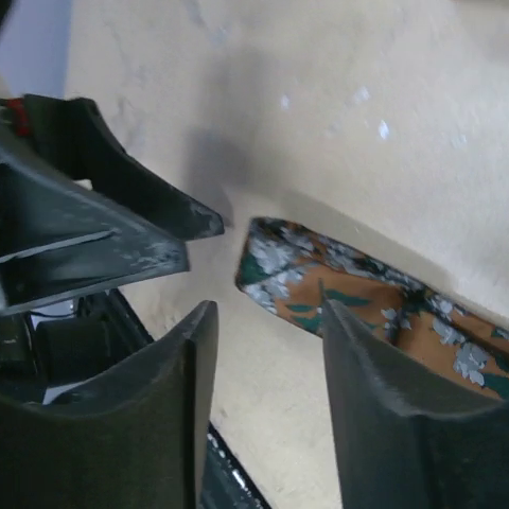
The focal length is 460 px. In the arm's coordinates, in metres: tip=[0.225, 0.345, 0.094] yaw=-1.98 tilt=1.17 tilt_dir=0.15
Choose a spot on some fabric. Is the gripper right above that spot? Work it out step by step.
Fabric: pixel (298, 267)
Spot straight below the gripper: (383, 299)
Offset right in the picture ≈ -0.032 m
Offset up in the picture ≈ 0.012 m
Picture right, in the arm's axes = (cos(yaw), sin(yaw)) = (cos(-1.98), sin(-1.98)) = (-0.398, -0.917)
Picture up, in the arm's axes = (-sin(yaw), cos(yaw)) = (0.917, -0.398)
Move = offset right · picture right + offset up · picture up = -0.032 · (-0.398, -0.917) + 0.012 · (0.917, -0.398) = (0.024, 0.025) m
Target = tip + move = (0.225, 0.345) + (0.024, 0.025) = (0.249, 0.370) m
Length of the move = √(0.024² + 0.025²) = 0.035 m
Lined up (within 0.02 m)? 0.035 ≥ 0.02, so no
